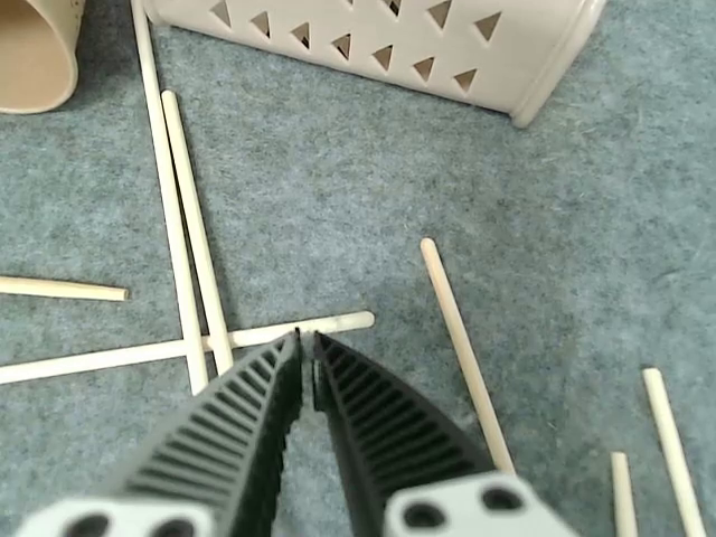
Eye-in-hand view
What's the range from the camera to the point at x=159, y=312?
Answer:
It's roughly 0.182 m from the lens.
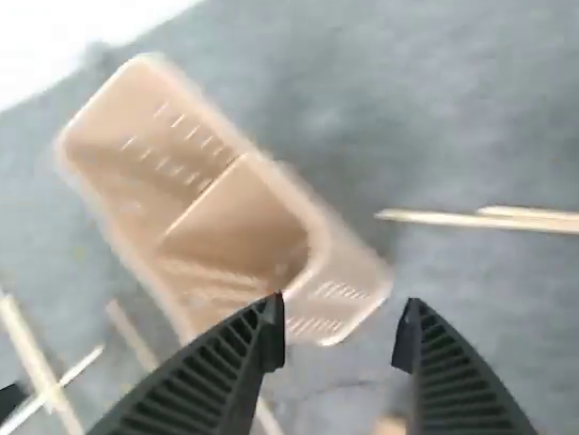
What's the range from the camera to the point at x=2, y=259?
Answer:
It's roughly 0.501 m from the lens.
